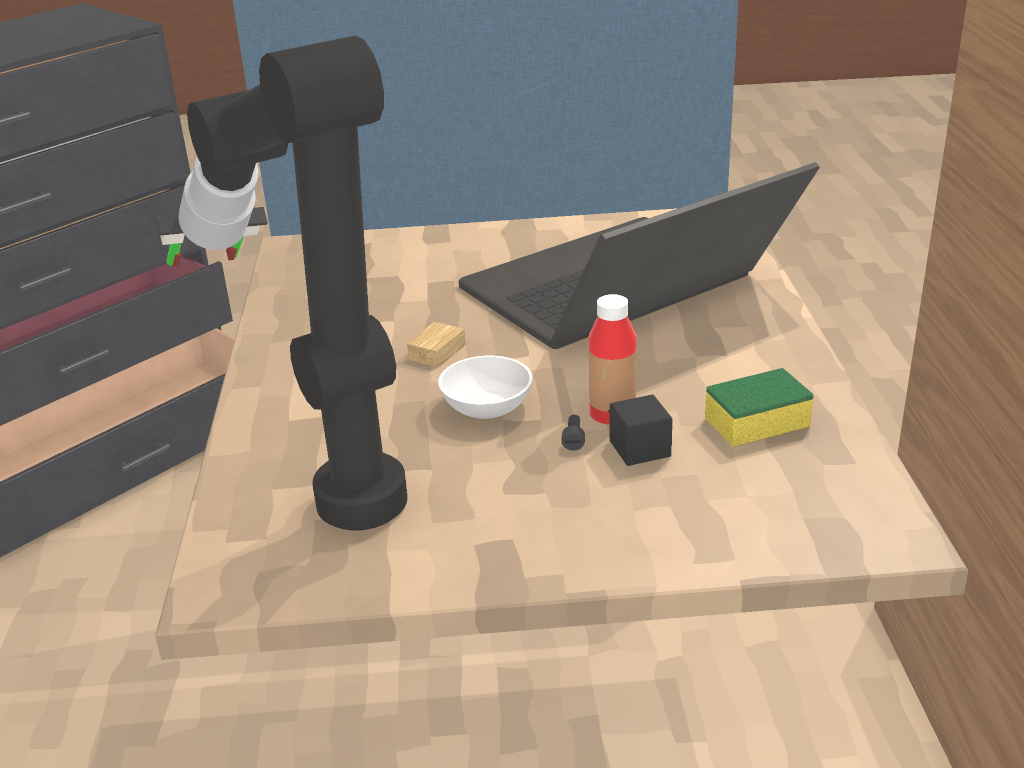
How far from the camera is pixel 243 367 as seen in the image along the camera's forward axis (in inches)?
51.73

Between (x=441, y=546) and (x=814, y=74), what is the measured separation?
13.127 ft

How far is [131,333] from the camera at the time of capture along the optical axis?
2.525 m

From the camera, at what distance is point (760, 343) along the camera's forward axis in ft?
4.296

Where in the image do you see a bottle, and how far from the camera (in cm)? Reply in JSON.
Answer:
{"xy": [611, 357], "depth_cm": 114.3}

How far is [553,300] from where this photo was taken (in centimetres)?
139.1

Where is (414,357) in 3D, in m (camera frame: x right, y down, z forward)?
(-0.108, -0.029, 1.306)

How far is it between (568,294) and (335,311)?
50.3 centimetres

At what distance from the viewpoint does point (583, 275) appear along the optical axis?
47.78 inches

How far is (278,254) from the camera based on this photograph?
1.566 meters

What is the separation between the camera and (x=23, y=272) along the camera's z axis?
2384 mm

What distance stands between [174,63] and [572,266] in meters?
3.475

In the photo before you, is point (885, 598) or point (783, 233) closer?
point (885, 598)

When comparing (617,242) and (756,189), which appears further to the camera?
(756,189)

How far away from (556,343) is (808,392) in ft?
0.957

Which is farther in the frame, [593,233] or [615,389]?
[593,233]

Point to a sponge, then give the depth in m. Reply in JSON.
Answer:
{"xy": [758, 406], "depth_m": 1.129}

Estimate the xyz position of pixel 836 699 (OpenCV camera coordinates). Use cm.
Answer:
(52.0, 50.6, 189.3)

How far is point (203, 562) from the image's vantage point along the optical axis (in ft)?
3.369
